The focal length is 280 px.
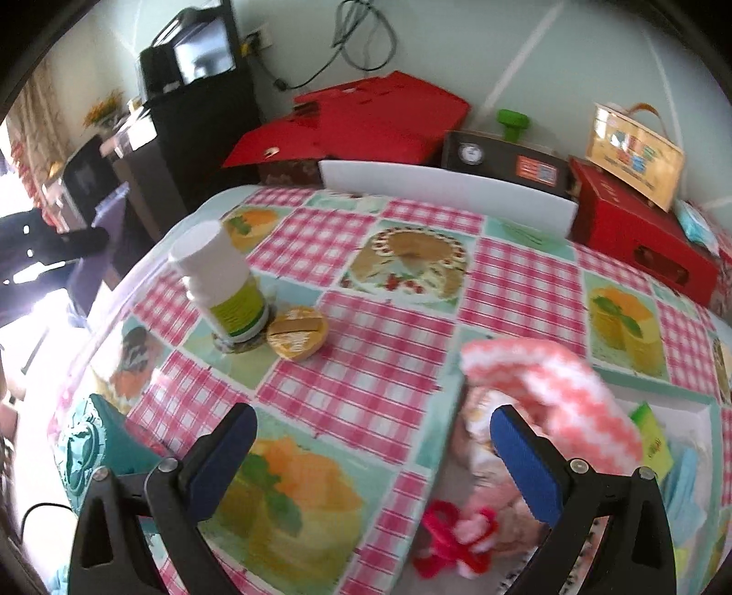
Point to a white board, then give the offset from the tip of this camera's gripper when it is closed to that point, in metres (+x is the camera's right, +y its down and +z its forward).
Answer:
[449,190], offset (0.111, -0.227, 0.231)

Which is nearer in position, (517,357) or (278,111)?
(517,357)

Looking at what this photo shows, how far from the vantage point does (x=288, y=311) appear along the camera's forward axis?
0.236 m

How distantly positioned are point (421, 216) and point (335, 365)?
0.700 ft

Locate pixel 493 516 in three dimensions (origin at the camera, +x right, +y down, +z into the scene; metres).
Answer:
(0.059, 0.093, 0.102)

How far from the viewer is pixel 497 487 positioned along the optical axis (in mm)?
121

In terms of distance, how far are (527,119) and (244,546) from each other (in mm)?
756

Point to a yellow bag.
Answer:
(636, 155)

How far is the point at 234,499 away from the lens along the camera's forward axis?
0.154 meters

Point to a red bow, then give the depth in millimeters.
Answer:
(457, 539), 100 millimeters

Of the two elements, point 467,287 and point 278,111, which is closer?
point 467,287

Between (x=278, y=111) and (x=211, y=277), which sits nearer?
(x=211, y=277)

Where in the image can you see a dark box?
(503, 155)

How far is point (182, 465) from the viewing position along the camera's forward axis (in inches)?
2.45

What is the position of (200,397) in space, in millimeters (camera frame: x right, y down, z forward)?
(-149, 65, 207)

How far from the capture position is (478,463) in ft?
0.438

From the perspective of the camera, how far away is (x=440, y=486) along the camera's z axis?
0.150 metres

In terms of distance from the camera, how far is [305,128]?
18.70 inches

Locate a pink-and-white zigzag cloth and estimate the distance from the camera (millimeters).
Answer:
[554, 398], 126 millimeters

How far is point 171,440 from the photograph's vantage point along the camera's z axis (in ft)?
0.602

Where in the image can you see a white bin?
(700, 412)

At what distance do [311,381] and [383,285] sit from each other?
112 millimetres

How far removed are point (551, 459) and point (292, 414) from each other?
0.566 feet
